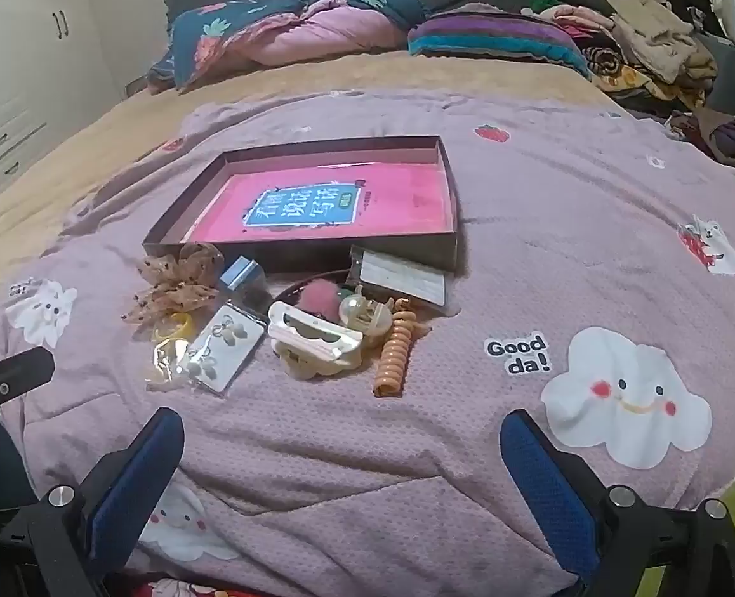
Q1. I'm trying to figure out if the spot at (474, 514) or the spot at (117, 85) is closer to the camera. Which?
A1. The spot at (474, 514).

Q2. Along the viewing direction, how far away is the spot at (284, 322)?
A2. 28.1 cm.

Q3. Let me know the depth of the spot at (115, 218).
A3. 48.7 cm.

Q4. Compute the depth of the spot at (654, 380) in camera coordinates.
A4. 22.8 cm.

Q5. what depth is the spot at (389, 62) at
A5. 106.4 cm.

